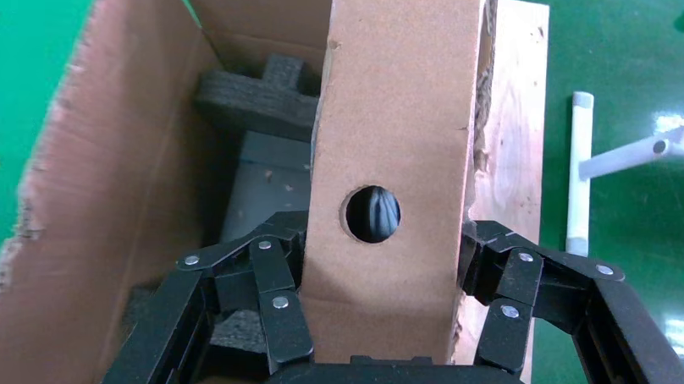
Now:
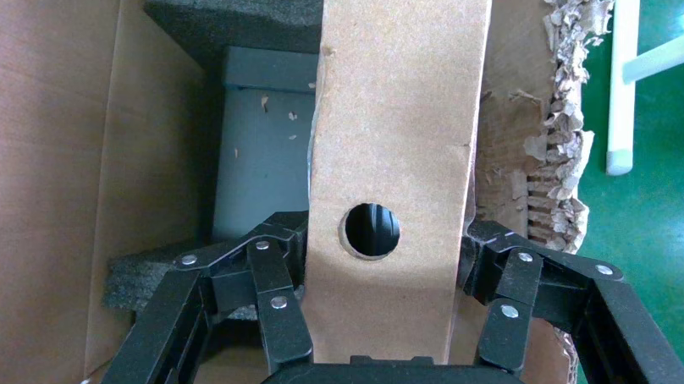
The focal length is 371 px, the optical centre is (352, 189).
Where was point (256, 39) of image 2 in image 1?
[270, 129]
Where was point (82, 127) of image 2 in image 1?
[135, 185]
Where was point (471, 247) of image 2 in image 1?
on the gripper
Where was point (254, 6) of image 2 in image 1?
[272, 111]
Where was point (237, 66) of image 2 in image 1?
[251, 146]
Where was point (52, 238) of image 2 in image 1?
[100, 266]
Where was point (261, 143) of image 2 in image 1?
[261, 206]
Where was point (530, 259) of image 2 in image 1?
on the gripper
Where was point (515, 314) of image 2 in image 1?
on the gripper
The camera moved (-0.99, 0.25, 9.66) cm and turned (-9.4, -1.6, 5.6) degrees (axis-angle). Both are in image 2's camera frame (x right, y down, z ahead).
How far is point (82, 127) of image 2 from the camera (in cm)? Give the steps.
Match in image 1: (135, 185)
Lens distortion: small
Corrected for the turn = (135, 185) rotated by (9.4, 1.6, -5.6) degrees = (144, 145)
Parallax in x = 144 - 82 = 62 px
Pixels from centre = 144 - 352 = -208 px
Depth = (focal length · move right - pixels from centre · move ahead) / parallax = (371 · (-0.99) - (-208) · 9.66) / 62 = (-367.29 - (-2009.28)) / 62 = 1641.99 / 62 = 26.5 cm
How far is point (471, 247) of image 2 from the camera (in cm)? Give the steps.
Match in image 1: it moves with the camera, so can't triangulate
Depth by eye ≈ 12.4 cm
